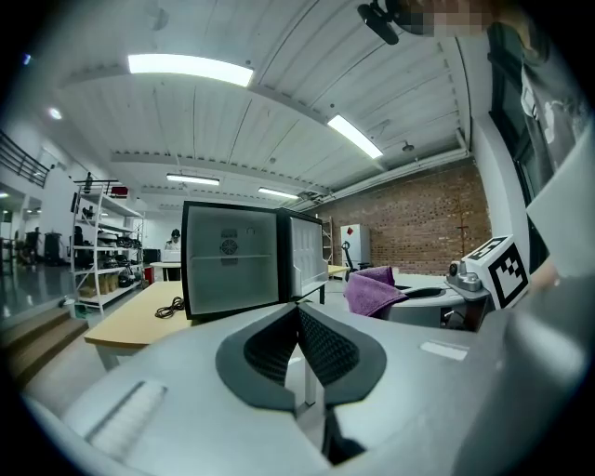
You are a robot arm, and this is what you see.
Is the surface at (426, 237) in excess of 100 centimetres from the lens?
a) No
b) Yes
b)

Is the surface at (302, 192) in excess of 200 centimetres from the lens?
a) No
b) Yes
b)

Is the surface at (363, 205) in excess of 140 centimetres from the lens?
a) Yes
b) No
a)

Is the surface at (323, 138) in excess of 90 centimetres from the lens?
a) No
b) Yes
b)

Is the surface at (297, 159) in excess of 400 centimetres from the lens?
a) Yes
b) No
b)

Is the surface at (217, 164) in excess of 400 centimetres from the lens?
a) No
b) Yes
a)

